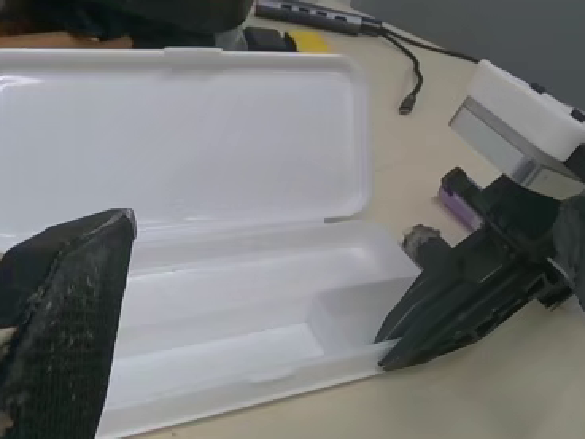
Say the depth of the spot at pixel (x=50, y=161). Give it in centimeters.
About 29.3 cm from the camera.

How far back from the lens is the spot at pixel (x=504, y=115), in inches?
Depth: 9.3 in.

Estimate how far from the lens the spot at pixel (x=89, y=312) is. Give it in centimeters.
8.2 cm, roughly.

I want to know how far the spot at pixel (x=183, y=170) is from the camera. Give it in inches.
Looks like 12.8 in.

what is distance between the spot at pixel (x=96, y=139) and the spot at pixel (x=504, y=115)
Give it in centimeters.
About 18.7 cm, straight-line.

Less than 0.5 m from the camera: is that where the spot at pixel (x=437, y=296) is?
Yes

